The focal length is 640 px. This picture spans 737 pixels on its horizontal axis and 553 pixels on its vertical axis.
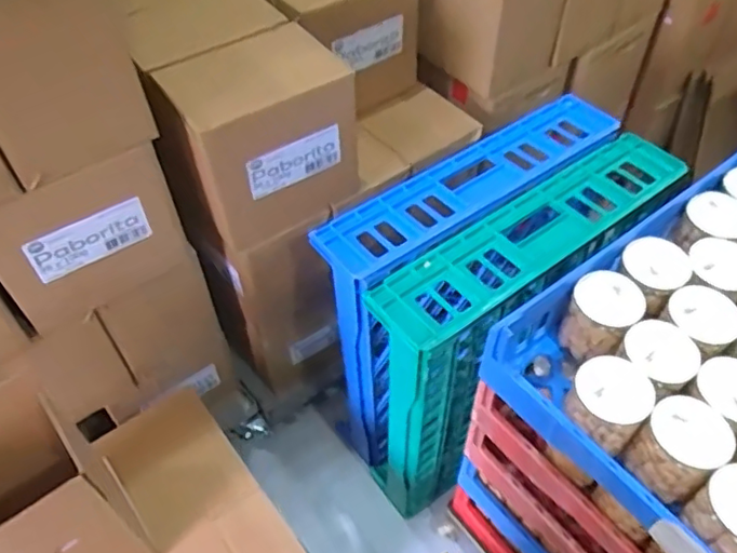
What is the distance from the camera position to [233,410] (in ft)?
5.167

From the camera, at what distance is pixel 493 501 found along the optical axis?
1.258 m

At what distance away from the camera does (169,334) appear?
126.6 cm

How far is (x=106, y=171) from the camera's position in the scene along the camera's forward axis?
3.059ft

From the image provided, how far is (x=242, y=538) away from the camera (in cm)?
112.1

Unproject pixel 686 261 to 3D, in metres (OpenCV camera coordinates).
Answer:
(0.484, -0.022, 0.974)

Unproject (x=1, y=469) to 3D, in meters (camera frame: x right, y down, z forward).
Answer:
(-0.550, 0.289, 0.961)

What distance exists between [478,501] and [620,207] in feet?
2.094

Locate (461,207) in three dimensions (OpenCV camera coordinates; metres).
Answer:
(0.168, -0.123, 1.149)

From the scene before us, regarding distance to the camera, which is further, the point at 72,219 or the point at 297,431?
the point at 297,431

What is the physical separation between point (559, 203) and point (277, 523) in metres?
0.758

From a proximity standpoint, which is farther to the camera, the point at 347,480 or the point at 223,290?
the point at 347,480

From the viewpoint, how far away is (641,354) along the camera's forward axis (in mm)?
875

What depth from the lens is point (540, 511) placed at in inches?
42.16

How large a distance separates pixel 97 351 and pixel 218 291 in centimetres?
24.7

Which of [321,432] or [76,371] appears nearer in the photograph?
[76,371]

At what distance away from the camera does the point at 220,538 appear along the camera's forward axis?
1122 millimetres

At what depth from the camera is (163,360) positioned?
1.296m

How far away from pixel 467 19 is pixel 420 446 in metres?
0.881

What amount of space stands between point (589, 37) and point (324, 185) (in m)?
0.800

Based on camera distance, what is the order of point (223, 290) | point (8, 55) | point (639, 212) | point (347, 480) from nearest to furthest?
point (8, 55) → point (639, 212) → point (223, 290) → point (347, 480)

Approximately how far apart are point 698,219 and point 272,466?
1145mm

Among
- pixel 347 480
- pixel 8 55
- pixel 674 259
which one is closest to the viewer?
pixel 8 55
